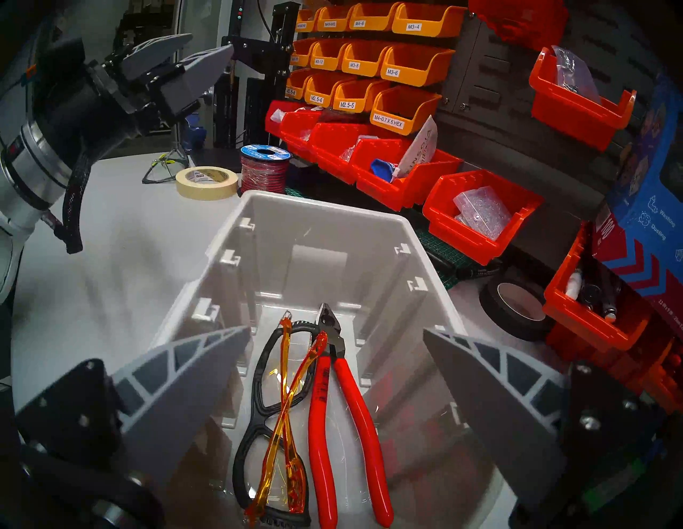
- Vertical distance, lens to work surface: 22.3 cm.
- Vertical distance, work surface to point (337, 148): 11.3 cm.
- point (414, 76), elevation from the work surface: 25.3 cm.
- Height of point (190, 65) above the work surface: 21.8 cm.
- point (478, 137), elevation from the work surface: 19.3 cm.
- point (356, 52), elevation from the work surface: 27.8 cm.
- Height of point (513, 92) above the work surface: 27.7 cm.
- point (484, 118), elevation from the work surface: 22.4 cm.
